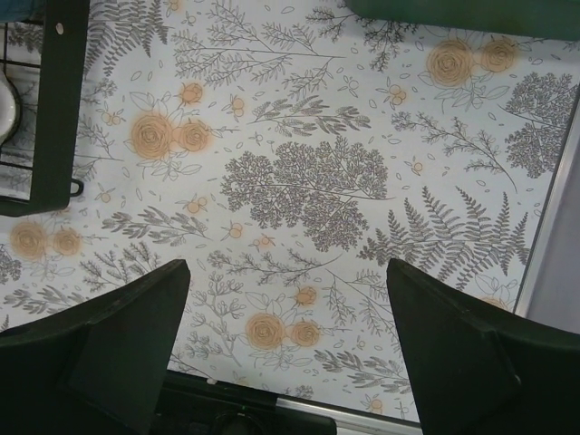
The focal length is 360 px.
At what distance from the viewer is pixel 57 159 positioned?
1.026 feet

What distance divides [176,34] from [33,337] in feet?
1.067

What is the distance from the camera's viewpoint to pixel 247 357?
36.3cm

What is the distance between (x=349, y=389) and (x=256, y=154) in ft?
0.827

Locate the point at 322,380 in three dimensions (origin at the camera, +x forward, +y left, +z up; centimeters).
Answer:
(36.1, -3.2, -16.1)

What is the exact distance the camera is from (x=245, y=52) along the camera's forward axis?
321 millimetres

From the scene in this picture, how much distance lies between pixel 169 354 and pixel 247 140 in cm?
24.0

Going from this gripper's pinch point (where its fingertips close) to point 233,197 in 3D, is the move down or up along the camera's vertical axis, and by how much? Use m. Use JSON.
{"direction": "up", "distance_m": 0.042}

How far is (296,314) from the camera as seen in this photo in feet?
1.157

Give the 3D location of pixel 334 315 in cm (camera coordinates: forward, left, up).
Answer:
(35.0, -4.4, -9.3)

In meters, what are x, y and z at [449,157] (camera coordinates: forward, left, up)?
(0.320, -0.144, 0.058)

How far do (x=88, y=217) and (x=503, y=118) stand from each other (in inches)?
15.87

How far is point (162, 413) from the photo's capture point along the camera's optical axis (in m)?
0.376

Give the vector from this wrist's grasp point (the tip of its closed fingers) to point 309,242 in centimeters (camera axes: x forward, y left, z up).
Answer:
(19.2, -2.0, -0.1)

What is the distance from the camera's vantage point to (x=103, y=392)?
0.082m

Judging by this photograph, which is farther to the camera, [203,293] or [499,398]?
[203,293]

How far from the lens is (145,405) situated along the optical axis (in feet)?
0.348

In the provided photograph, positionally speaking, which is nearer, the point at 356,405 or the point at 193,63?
the point at 193,63

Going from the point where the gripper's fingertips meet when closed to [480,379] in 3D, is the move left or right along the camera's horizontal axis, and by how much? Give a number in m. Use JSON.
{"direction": "right", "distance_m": 0.042}

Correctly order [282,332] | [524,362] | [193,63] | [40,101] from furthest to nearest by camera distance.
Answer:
1. [282,332]
2. [193,63]
3. [40,101]
4. [524,362]

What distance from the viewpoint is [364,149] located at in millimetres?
325

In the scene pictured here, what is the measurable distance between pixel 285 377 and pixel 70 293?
9.44 inches

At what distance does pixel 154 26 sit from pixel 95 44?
0.060 metres

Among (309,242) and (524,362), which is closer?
(524,362)

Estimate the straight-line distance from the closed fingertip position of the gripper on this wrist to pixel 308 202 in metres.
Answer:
0.191

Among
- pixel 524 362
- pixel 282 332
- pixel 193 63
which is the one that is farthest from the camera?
pixel 282 332

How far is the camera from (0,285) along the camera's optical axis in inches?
14.65
